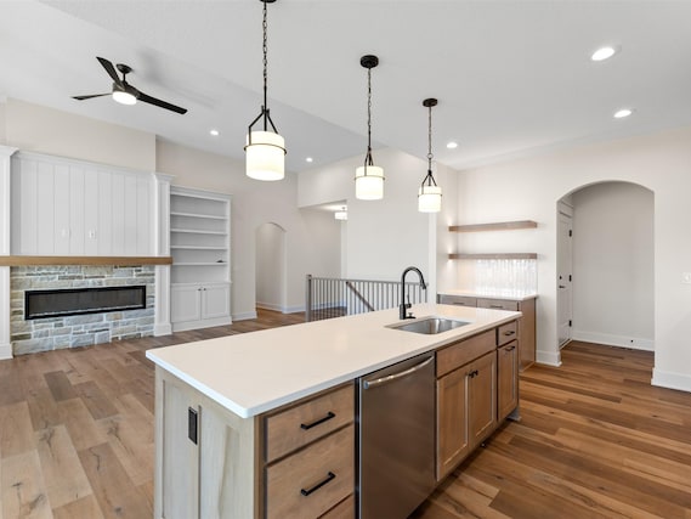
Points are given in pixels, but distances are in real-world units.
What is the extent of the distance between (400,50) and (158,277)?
539 cm

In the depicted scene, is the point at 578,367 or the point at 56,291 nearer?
the point at 578,367

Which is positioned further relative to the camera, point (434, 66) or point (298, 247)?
point (298, 247)

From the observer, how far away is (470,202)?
512cm

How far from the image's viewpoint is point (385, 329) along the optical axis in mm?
2122

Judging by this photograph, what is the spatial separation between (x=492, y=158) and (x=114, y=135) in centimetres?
590

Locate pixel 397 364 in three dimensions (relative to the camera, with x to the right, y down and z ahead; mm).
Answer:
(249, 493, 1582)

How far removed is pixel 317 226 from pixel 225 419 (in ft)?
26.2

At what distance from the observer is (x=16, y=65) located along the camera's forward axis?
12.8ft

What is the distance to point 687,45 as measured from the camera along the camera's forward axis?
218 cm

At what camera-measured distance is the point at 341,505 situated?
4.35 ft

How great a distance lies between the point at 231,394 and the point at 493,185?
15.8 feet

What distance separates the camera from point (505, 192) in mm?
4771

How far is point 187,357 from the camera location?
1.54m

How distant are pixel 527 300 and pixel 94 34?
17.4 feet

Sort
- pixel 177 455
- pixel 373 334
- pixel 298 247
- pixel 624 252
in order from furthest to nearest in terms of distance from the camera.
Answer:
1. pixel 298 247
2. pixel 624 252
3. pixel 373 334
4. pixel 177 455

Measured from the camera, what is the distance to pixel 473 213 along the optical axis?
509 cm

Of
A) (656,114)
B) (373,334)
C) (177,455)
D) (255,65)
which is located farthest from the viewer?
(656,114)

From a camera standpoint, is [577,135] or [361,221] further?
[361,221]

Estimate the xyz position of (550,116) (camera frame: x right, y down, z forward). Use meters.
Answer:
(2.11, -1.47, 3.37)

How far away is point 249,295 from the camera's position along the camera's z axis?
24.8ft

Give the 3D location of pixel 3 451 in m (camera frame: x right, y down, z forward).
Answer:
(-2.35, 1.32, 2.42)

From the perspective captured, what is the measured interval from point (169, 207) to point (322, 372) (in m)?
5.74
